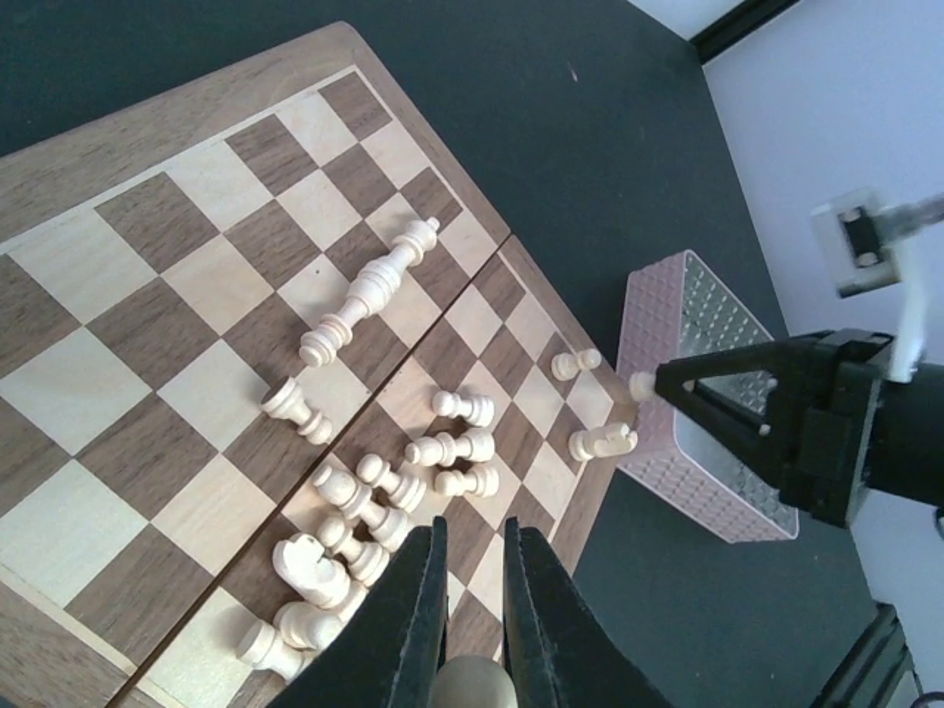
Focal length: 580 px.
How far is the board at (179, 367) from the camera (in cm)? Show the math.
Real span ≈ 12.0 cm
Endpoints: (22, 233), (304, 473)
Span in pixels = √((304 - 22)² + (473 - 233)²) = 370 px
Distance from the camera = focal length × real span / span in pixels = 580 × 12.0 / 370 = 18.8 cm
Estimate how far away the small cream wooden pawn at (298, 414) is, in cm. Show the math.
Real span ≈ 2.9 cm
Endpoints: (273, 389), (326, 442)
Span in pixels = √((326 - 273)² + (442 - 389)²) = 75 px
Distance from the camera = focal length × real span / span in pixels = 580 × 2.9 / 75 = 22.4 cm
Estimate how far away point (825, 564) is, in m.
0.571
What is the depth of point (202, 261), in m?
0.216
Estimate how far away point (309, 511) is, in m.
0.216
